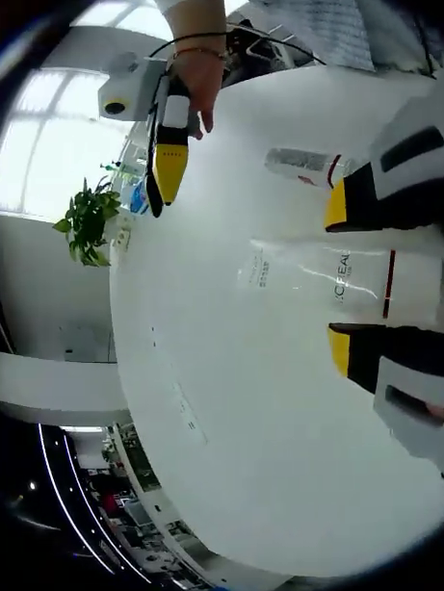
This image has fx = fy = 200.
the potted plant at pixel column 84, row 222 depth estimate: 66.1 cm
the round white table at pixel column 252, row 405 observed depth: 19.9 cm
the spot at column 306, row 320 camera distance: 16.0 cm
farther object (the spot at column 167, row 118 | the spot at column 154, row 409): The spot at column 154, row 409
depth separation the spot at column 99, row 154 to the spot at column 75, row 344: 102.0 cm
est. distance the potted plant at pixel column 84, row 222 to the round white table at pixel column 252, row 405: 86.7 cm
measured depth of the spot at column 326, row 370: 14.0 cm
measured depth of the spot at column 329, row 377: 13.7 cm
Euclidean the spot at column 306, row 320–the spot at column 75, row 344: 315.5 cm
